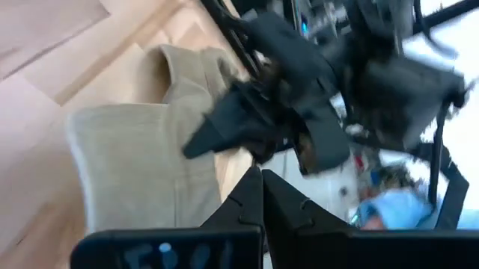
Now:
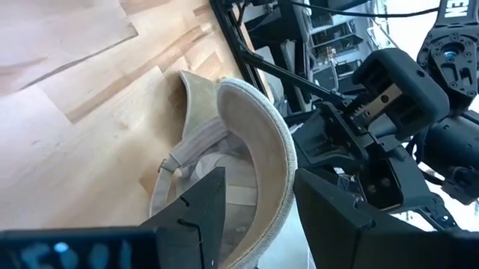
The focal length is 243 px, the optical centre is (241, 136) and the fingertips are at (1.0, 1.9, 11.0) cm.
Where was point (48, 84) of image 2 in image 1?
[28, 72]
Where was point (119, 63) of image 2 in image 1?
[95, 44]
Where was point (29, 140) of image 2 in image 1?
[22, 125]
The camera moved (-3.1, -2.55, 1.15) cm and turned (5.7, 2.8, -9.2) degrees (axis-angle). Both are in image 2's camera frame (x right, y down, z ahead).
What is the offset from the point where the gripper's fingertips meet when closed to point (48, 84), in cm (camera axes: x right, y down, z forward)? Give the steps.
Same point in image 1: (28, 72)
Lens distortion: small
Without the rotation = (28, 72) rotated by (-5.7, -2.8, 9.2) degrees = (24, 61)
Shift in x = 24 - 48 = -24 px
Pixels from centre = 24 - 241 = -217 px
Depth = (focal length * move right - pixels from centre * move ahead) / shift = (243 * (-3.1) - (-217) * 1.15) / (-24) = (-753.3 - (-249.55)) / (-24) = -503.75 / (-24) = 21.0 cm
Right of the camera: about -16.9 cm
Down from the camera: about -4.5 cm
Offset = (right, down, depth) - fingertips = (-16.9, -4.5, 21.0) - (1.0, 1.9, 11.0) = (-17.9, -6.4, 10.0) cm
Would the fingertips close on that exact spot? no
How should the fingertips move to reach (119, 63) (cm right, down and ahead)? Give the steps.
Same point in image 1: (95, 44)
Lens distortion: small
Without the rotation = (95, 44) rotated by (-5.7, -2.8, 9.2) degrees = (99, 46)
Shift in x = 99 - 119 = -20 px
Pixels from centre = 99 - 241 = -142 px
Depth = (focal length * move right - pixels from centre * move ahead) / shift = (243 * (-3.1) - (-142) * 1.15) / (-20) = (-753.3 - (-163.3)) / (-20) = -590 / (-20) = 29.5 cm
Right of the camera: about -15.0 cm
Down from the camera: about -9.0 cm
Offset = (right, down, depth) - fingertips = (-15.0, -9.0, 29.5) - (1.0, 1.9, 11.0) = (-16.0, -10.9, 18.5) cm
Would the fingertips close on that exact spot? no
